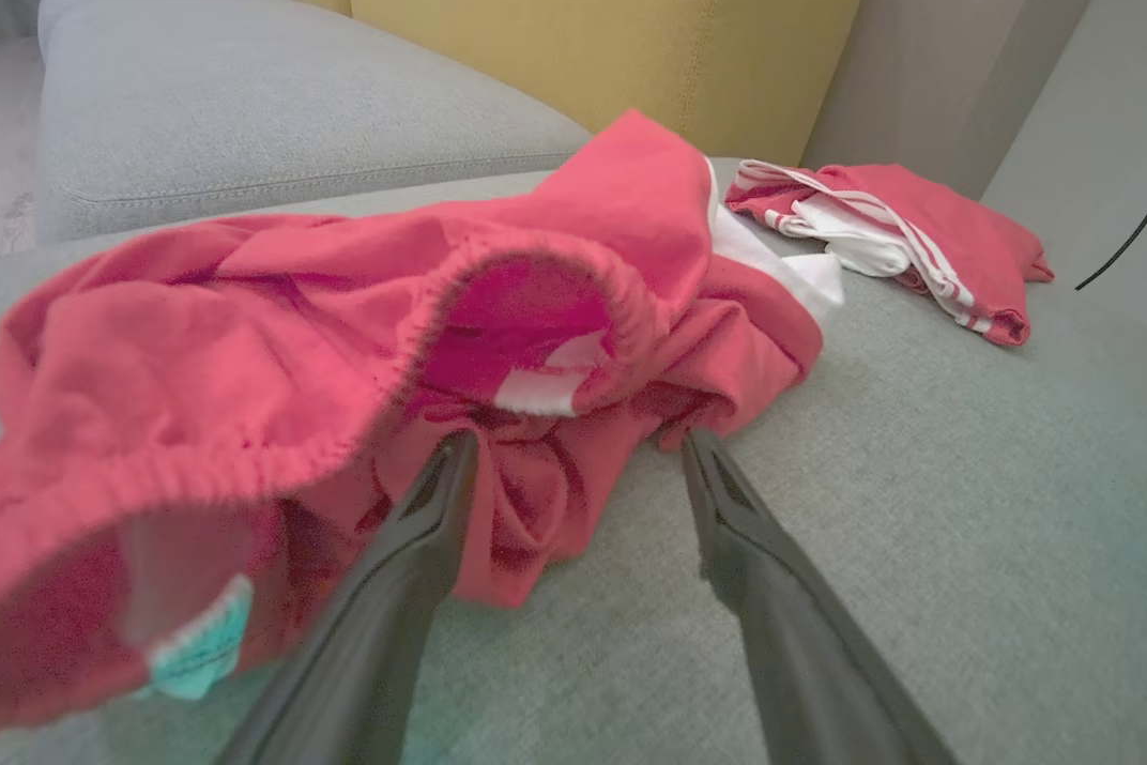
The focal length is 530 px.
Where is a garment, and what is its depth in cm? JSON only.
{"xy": [906, 231], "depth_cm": 28.7}
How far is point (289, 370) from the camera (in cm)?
10.6
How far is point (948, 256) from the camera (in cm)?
28.4
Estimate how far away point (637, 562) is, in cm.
14.0
